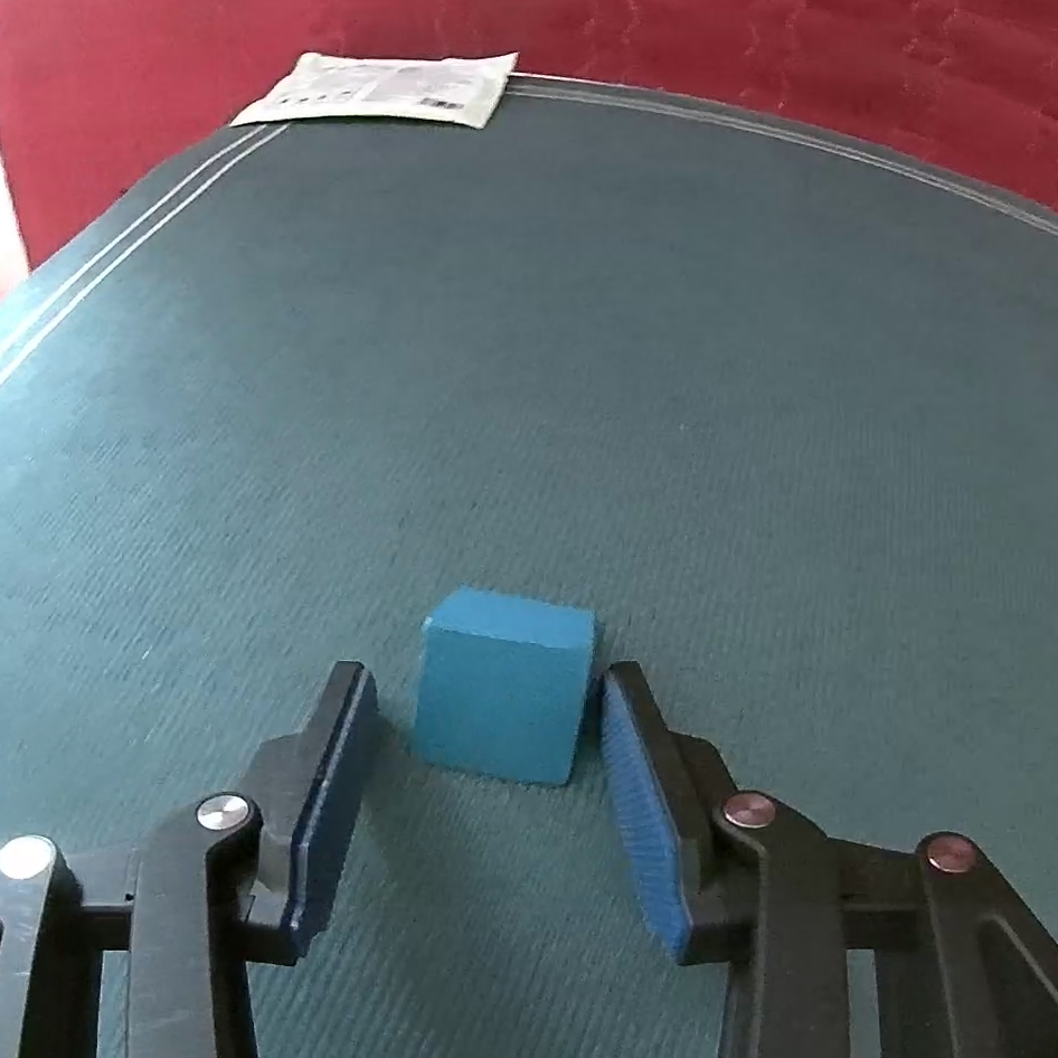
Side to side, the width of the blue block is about 31 mm.
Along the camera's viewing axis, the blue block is 118 mm out.
